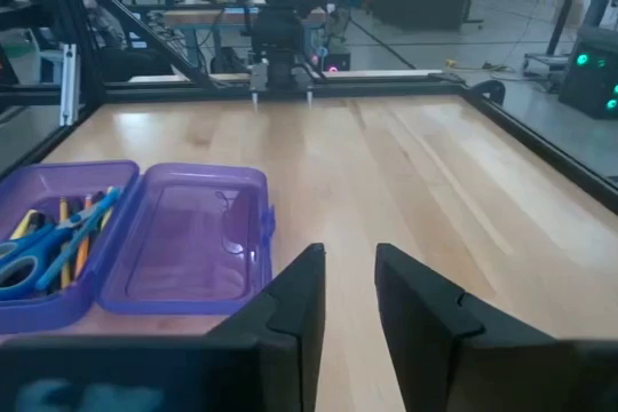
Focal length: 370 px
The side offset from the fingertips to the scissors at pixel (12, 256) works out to 26 cm left.
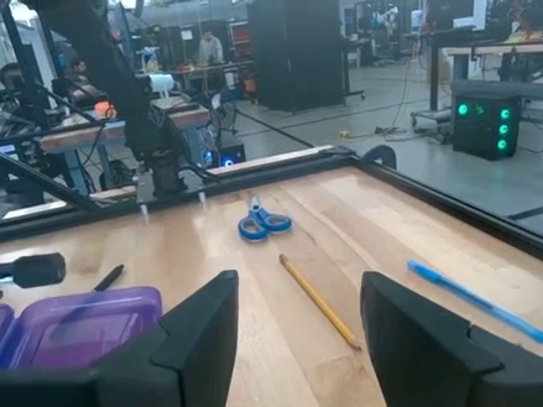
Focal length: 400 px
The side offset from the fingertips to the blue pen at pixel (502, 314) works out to 19 cm right.
